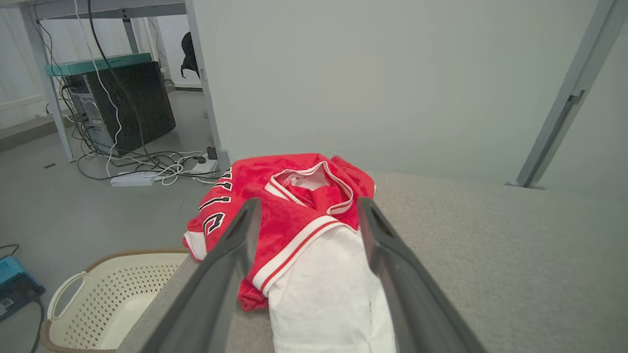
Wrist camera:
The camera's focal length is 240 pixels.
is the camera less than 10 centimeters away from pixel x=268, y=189 No.
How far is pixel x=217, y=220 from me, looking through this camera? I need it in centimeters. 24.4
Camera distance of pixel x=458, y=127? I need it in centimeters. 65.1
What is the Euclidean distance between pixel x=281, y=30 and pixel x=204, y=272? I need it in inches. 29.1
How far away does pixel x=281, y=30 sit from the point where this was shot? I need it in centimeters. 64.5
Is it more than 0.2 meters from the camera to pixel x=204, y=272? No.
